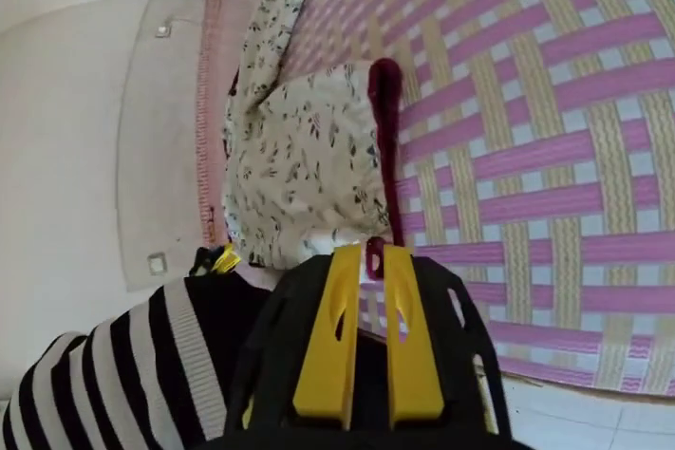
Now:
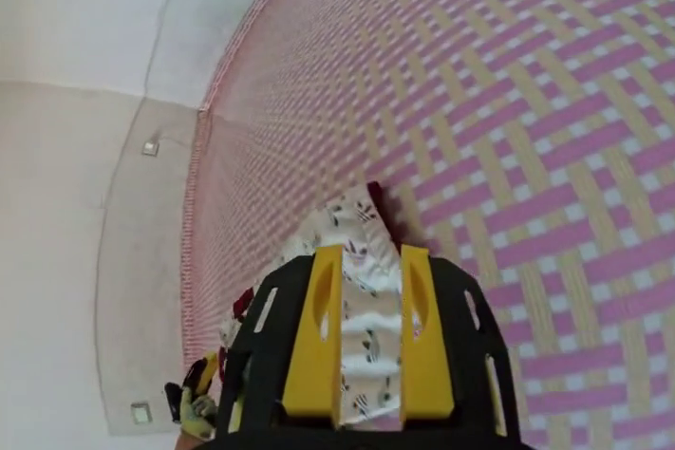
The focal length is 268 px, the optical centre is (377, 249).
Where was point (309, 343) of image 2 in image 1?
moved
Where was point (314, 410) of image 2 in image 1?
on the gripper
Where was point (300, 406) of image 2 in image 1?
on the gripper
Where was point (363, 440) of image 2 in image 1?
on the gripper
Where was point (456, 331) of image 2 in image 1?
on the gripper
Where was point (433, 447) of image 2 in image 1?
on the gripper
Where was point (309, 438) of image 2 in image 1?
on the gripper
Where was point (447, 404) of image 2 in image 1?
on the gripper
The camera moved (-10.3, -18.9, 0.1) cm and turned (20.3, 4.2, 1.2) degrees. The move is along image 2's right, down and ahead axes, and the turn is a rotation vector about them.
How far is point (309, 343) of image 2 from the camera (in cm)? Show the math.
Match in image 1: it moved, so can't triangulate
Depth by eye ≈ 7.3 cm
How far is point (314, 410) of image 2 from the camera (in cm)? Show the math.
Match in image 1: it moves with the camera, so can't triangulate
Depth by eye ≈ 5.7 cm
